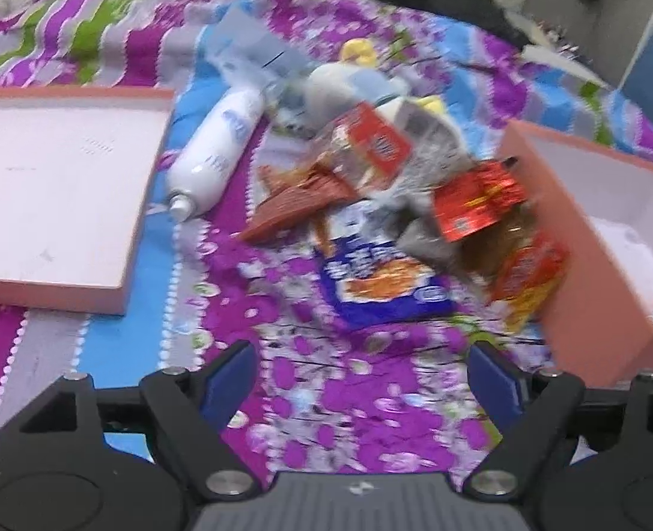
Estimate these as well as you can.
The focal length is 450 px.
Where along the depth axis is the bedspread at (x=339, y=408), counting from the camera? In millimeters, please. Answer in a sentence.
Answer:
Measured from the camera, the bedspread at (x=339, y=408) is 319 mm away.
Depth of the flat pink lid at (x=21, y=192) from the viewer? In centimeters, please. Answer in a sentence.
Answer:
From the lens, the flat pink lid at (x=21, y=192) is about 39.1 cm away.
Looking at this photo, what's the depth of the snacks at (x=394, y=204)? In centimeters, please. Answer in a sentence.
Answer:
Looking through the camera, the snacks at (x=394, y=204) is about 44.4 cm away.
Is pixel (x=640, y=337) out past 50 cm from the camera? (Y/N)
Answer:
N
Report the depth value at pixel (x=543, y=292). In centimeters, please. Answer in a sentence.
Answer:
The distance from the camera to pixel (x=543, y=292) is 38.5 cm.
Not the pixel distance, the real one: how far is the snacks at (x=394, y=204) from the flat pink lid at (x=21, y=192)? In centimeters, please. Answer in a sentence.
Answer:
A straight line from the snacks at (x=394, y=204) to the flat pink lid at (x=21, y=192) would be 39.7 cm long.
